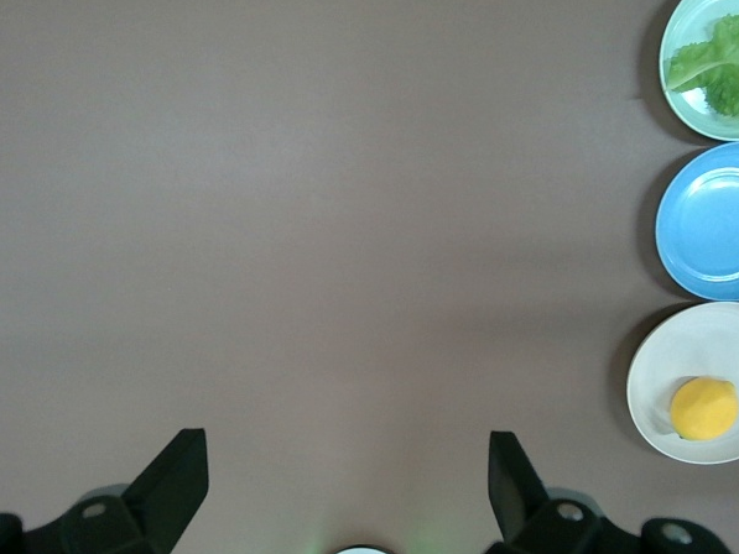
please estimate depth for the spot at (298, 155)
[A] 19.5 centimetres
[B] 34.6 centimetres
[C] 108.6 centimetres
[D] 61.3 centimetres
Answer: [D]
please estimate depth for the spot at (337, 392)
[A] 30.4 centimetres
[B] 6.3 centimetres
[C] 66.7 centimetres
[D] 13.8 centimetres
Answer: [C]
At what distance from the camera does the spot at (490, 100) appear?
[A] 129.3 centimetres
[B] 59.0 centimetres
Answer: [B]
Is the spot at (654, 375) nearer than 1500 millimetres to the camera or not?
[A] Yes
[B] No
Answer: [A]
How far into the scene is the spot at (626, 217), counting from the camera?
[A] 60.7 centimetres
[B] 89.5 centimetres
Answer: [A]
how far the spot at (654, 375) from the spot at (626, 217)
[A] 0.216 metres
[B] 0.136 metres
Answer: [A]
